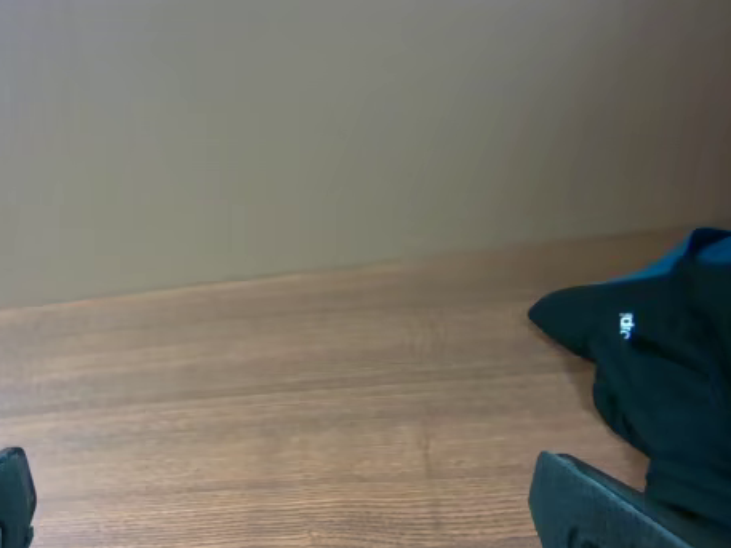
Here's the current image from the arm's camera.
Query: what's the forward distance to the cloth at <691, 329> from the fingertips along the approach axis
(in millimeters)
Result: 255 millimeters
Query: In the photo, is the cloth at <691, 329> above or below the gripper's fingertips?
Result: Above
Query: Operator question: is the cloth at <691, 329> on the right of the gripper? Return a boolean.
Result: True
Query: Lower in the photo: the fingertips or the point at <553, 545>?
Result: The point at <553, 545>
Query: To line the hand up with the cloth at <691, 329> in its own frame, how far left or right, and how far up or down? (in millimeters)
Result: 286 millimeters to the right; 112 millimeters down
